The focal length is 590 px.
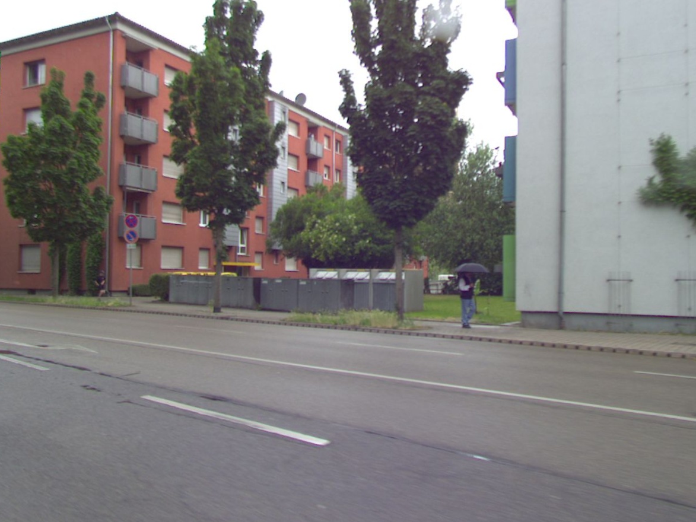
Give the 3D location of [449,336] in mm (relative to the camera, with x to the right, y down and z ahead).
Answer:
(2551, 1835, 14828)

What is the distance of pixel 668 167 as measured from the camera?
573 inches

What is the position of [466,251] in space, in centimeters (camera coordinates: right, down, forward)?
(835, -64, 4153)

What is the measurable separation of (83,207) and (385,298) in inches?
627

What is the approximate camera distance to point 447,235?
42018mm

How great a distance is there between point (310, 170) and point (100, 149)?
83.9ft

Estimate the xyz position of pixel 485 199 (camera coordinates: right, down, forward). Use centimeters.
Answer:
(991, -434, 4244)

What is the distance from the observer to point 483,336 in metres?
14.8

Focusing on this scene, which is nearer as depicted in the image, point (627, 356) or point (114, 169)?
point (627, 356)

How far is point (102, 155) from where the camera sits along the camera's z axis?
1314 inches

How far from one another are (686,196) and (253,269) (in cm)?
3245

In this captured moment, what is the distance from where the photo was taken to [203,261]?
3980 centimetres

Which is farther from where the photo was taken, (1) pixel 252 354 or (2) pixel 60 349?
(2) pixel 60 349

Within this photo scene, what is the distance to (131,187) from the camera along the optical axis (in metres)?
33.4

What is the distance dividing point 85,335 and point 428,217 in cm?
957

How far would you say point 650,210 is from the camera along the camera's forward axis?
48.4 ft

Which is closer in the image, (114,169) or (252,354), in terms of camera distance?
(252,354)

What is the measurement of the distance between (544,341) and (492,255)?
96.8ft

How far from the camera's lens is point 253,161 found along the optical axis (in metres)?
22.6

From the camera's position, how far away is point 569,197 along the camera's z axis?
51.4 ft

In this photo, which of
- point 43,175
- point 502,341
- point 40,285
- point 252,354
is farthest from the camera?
point 40,285

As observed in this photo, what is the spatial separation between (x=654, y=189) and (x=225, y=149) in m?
13.3

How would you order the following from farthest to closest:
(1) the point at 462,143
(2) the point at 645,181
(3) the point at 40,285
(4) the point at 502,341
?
(3) the point at 40,285
(1) the point at 462,143
(2) the point at 645,181
(4) the point at 502,341
